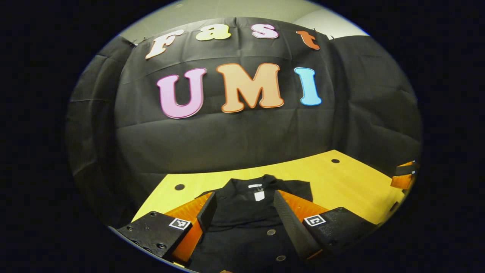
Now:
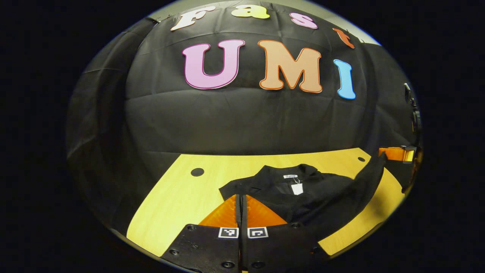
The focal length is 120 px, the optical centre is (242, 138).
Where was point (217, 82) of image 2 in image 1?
[188, 112]
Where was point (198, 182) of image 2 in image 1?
[180, 195]
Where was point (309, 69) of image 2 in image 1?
[268, 85]
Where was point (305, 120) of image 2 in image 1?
[270, 133]
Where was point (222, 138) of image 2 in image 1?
[198, 158]
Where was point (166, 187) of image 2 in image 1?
[156, 200]
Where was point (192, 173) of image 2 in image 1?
[175, 188]
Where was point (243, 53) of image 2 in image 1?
[206, 81]
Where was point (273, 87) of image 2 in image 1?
[234, 110]
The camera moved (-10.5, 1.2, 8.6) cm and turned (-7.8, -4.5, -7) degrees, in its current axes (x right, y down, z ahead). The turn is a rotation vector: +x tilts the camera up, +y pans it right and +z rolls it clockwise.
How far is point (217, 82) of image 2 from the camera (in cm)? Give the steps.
Same point in image 1: (188, 112)
Lens distortion: too large to triangulate
Estimated depth ≈ 46.7 cm
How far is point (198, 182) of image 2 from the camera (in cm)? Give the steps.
Same point in image 1: (180, 195)
Lens distortion: too large to triangulate
Estimated depth ≈ 36.5 cm
